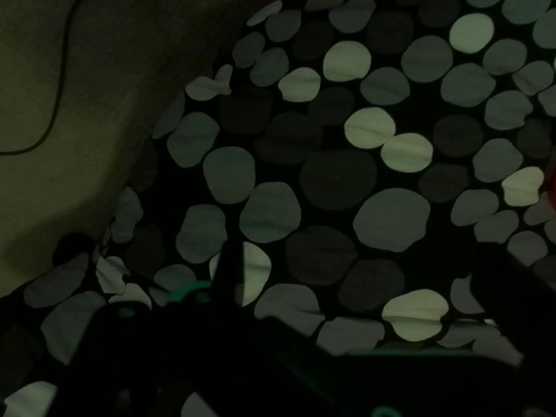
> depth from camera for the point at x=19, y=231
Round it.
117 centimetres.
> Need to know the nearer one: the point at x=140, y=248 or the point at x=389, y=75.
The point at x=389, y=75.
> Which is closest to the camera between the point at x=60, y=42 and the point at x=162, y=245?
The point at x=162, y=245.
> Depth estimate for the point at x=381, y=28, please. Round it.
47 centimetres.
> Compute the depth of the point at x=98, y=150 in camera coordinates. Round it.
112 centimetres.
